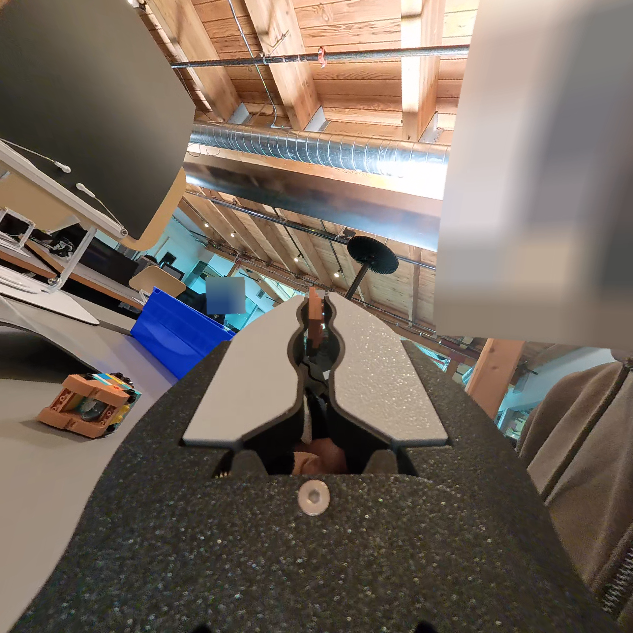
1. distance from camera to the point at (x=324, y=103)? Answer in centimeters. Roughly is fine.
About 284cm
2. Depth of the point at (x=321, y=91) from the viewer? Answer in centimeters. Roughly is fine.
About 274cm
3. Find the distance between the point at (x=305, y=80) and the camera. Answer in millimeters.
About 2599mm
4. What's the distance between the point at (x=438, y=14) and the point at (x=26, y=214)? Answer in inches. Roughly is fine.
About 107in
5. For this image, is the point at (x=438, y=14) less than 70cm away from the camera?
No
